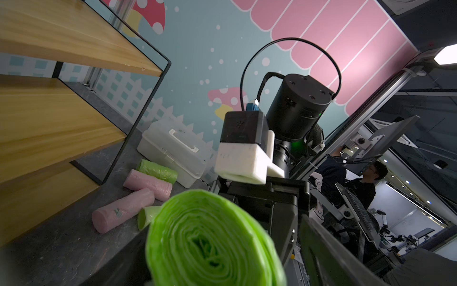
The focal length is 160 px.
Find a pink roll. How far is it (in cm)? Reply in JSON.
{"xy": [111, 215], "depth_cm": 35.9}
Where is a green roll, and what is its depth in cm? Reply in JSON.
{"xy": [208, 245], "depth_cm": 6.8}
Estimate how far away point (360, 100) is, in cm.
64.9
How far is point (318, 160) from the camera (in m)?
0.71
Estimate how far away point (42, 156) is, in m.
0.23
